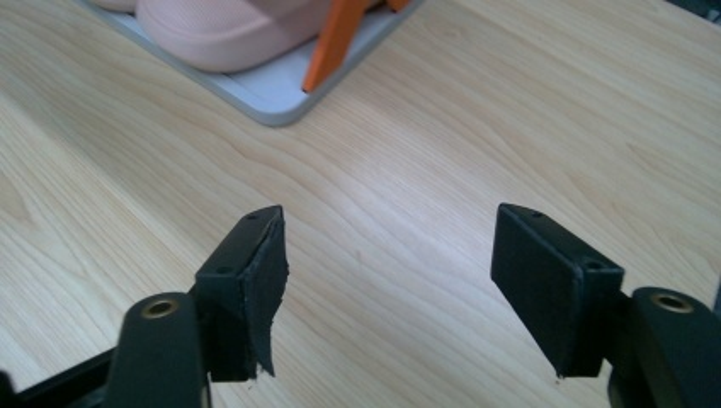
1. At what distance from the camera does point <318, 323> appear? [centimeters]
19.3 centimeters, roughly.
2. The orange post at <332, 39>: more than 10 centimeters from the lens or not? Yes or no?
yes
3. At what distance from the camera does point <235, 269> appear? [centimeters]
Roughly 7.0 centimeters.
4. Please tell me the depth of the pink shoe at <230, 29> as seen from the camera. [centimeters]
22.3 centimeters.
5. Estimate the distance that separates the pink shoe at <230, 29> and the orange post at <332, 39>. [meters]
Around 0.062 meters.
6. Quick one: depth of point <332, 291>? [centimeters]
It's roughly 20.2 centimeters from the lens.
